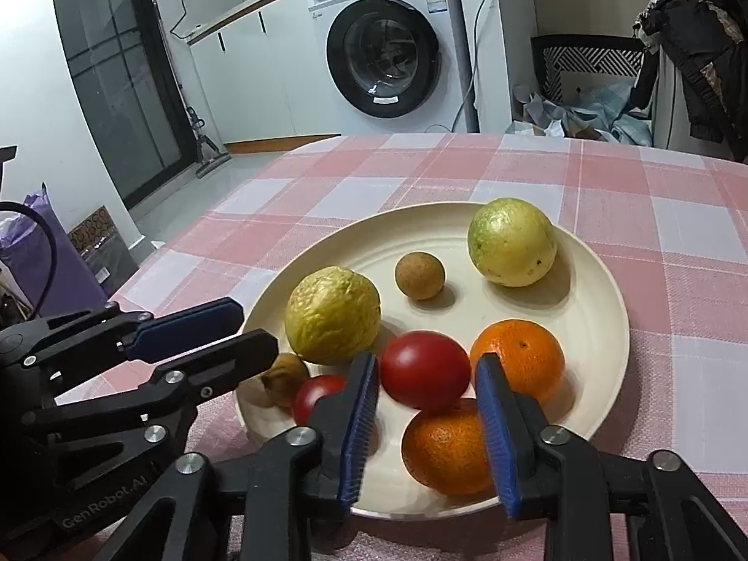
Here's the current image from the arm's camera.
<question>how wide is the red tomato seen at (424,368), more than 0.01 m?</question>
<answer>Yes.</answer>
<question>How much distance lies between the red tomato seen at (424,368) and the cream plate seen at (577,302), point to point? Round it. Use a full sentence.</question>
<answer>Between the red tomato seen at (424,368) and the cream plate seen at (577,302), the distance is 0.11 m.</answer>
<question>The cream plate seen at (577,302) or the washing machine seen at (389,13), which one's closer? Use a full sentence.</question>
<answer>Looking at the washing machine seen at (389,13) and the cream plate seen at (577,302), the camera sits closer to the cream plate.</answer>
